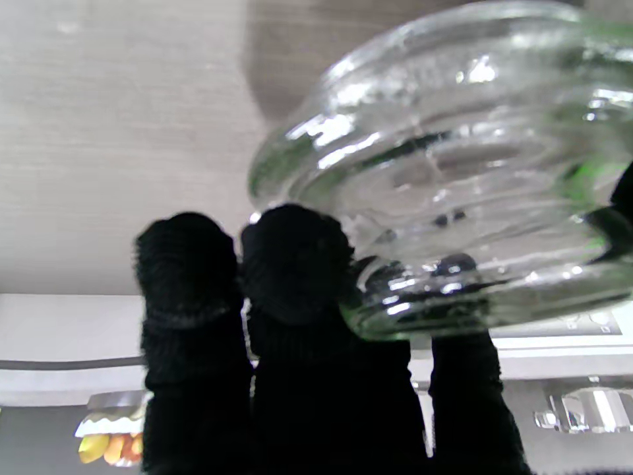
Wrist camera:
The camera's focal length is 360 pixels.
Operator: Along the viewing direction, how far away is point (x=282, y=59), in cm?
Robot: Relative to the camera, point (x=282, y=59) sits at a depth of 9.4 centimetres.
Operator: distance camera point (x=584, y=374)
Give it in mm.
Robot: Point (x=584, y=374) is at a depth of 399 millimetres.
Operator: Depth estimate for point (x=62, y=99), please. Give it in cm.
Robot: Point (x=62, y=99) sits 11.7 centimetres from the camera.
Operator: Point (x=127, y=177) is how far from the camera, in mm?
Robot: The distance between the lens and point (x=127, y=177) is 163 millimetres.
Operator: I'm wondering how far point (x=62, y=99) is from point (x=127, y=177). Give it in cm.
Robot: In the real scene, point (x=127, y=177) and point (x=62, y=99) are separated by 4.9 centimetres, point to point.
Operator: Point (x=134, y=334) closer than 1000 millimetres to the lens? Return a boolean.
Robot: true
